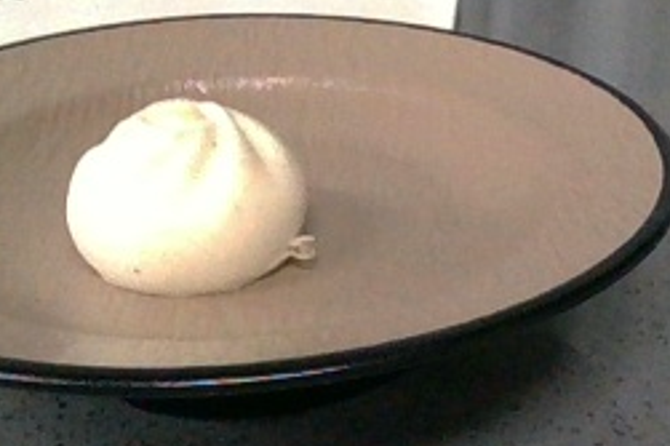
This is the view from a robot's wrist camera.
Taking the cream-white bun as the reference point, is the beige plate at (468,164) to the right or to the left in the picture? Right.
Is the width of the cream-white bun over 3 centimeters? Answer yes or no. Yes.
